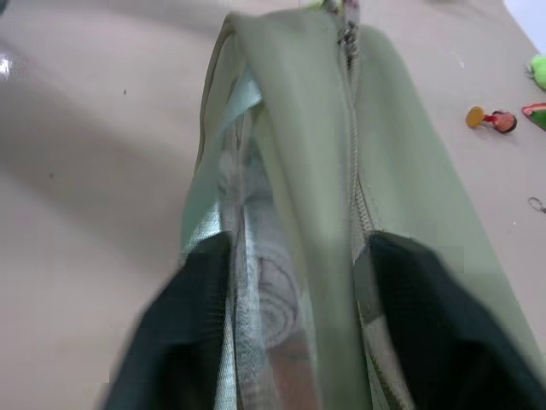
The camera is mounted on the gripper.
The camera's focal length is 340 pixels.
Operator: How far is pixel <368, 189> from me, looking through this camera? I need it in cm.
Robot: 11.7 centimeters
Operator: farther from camera: pixel <90, 234> or pixel <366, 279>?
Robot: pixel <90, 234>
Operator: When you look at this photo, can you tell me which of the two, pixel <269, 120> or pixel <375, 392>, is positioned farther away from the camera that took it?
Robot: pixel <269, 120>
